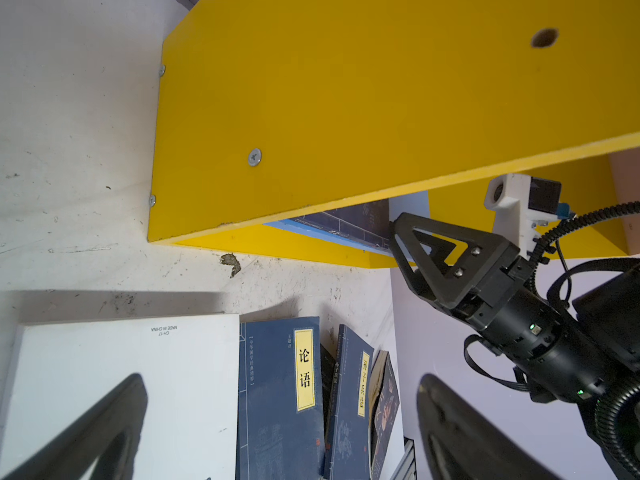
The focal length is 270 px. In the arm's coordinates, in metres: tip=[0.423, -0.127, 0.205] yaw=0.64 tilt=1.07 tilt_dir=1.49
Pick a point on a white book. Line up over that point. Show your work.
White book: pixel (71, 361)
Where the gripper would land: (108, 351)
Offset right in the picture ≈ -0.021 m
Offset up in the picture ≈ -0.003 m
Picture right, in the arm's axes = (cos(yaw), sin(yaw)) = (cos(0.64), sin(0.64)) = (0.802, 0.597)
Picture up, in the arm's axes = (-sin(yaw), cos(yaw)) = (-0.597, 0.802)
Move = offset right × picture right + offset up × picture up = -0.021 × (0.802, 0.597) + (-0.003) × (-0.597, 0.802) = (-0.015, -0.015) m
Goal = tip + move = (0.423, -0.127) + (-0.015, -0.015) = (0.408, -0.142) m
Length of the move = √((-0.015)² + (-0.015)²) = 0.021 m
Lined up to begin with (within 0.02 m)? 0.021 ≥ 0.02, so no
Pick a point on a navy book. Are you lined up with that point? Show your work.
Navy book: pixel (279, 452)
Where the gripper would land: (108, 351)
Offset right in the picture ≈ 0.196 m
Offset up in the picture ≈ -0.124 m
Picture right, in the arm's axes = (cos(yaw), sin(yaw)) = (cos(0.64), sin(0.64)) = (0.802, 0.597)
Picture up, in the arm's axes = (-sin(yaw), cos(yaw)) = (-0.597, 0.802)
Move = offset right × picture right + offset up × picture up = 0.196 × (0.802, 0.597) + (-0.124) × (-0.597, 0.802) = (0.231, 0.018) m
Goal = tip + move = (0.423, -0.127) + (0.231, 0.018) = (0.654, -0.109) m
Length of the move = √(0.231² + 0.018²) = 0.232 m
Lined up (within 0.02 m)? 0.232 ≥ 0.02, so no
